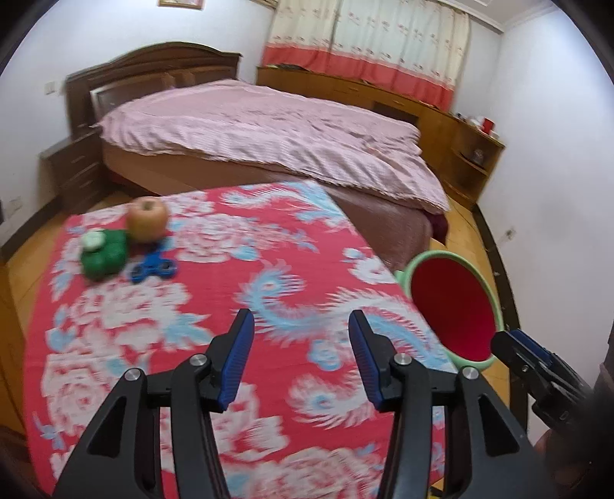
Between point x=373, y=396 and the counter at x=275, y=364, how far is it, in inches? 6.7 in
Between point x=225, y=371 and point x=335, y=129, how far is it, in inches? 49.7 in
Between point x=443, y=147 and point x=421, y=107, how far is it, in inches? 22.7 in
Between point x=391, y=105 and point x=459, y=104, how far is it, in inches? 39.7 in
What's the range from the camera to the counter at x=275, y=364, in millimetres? 220 mm
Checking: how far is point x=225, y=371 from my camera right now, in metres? 0.073 m
